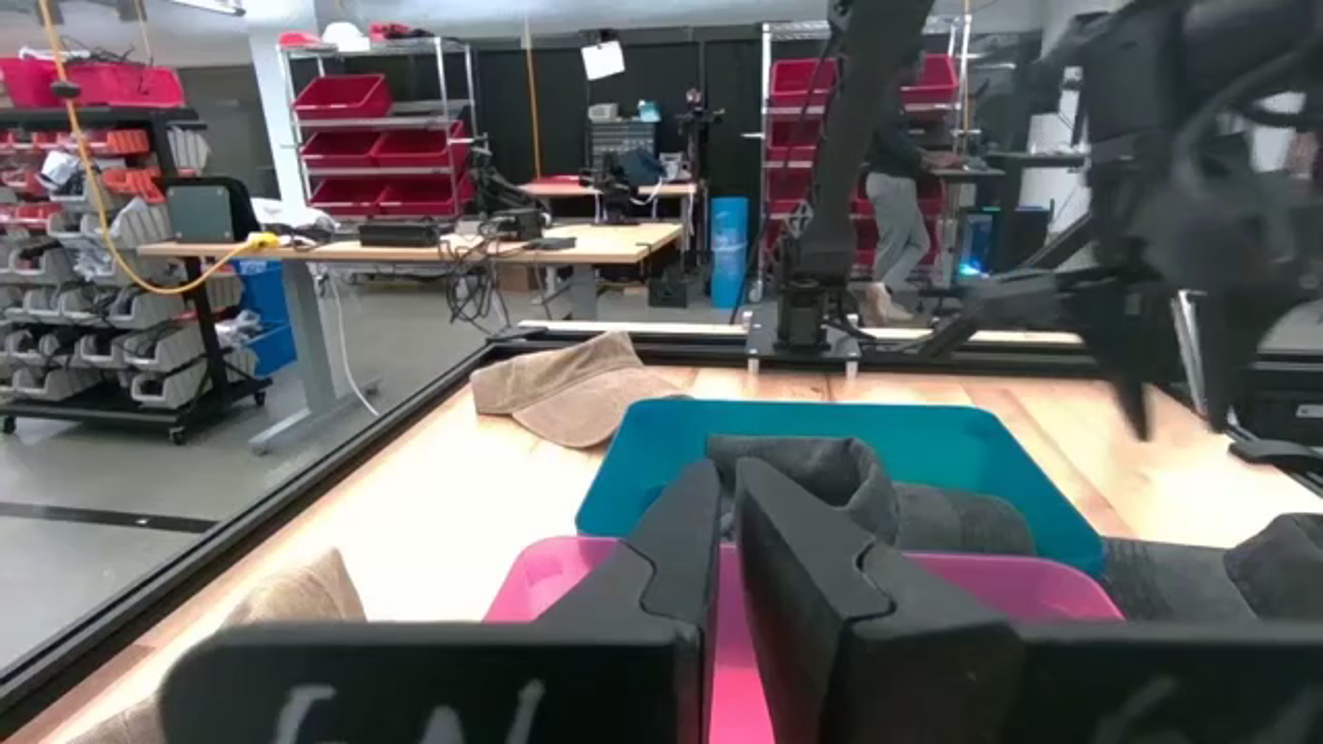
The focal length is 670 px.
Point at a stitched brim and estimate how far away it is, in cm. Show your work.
Location: (575, 420)
Endpoints: (540, 435), (662, 379)
Span in pixels = √((662 − 540)² + (435 − 379)²) = 134 px
Physical span ≈ 13.3 cm
Distance from the camera = focal length × physical span / span in pixels = 670 × 13.3 / 134 = 66.5 cm
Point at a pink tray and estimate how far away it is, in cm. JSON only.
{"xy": [1030, 587], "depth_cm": 29.6}
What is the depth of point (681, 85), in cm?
450.2
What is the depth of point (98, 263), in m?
2.516
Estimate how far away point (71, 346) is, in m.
2.857
